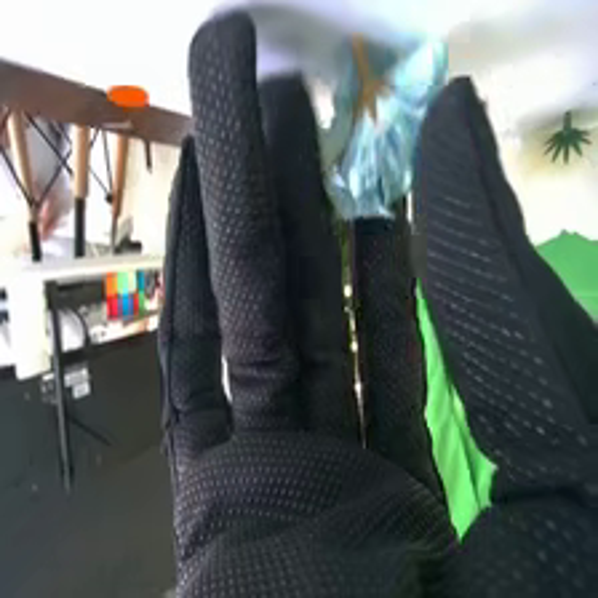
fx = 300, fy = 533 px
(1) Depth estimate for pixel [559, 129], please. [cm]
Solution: 18.8cm
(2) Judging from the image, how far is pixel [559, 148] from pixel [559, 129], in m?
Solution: 0.006m
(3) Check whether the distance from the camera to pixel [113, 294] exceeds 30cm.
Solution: Yes
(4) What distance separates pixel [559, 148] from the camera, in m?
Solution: 0.189m
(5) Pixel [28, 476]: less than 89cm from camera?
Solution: Yes
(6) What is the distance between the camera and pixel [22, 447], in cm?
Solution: 55.4cm
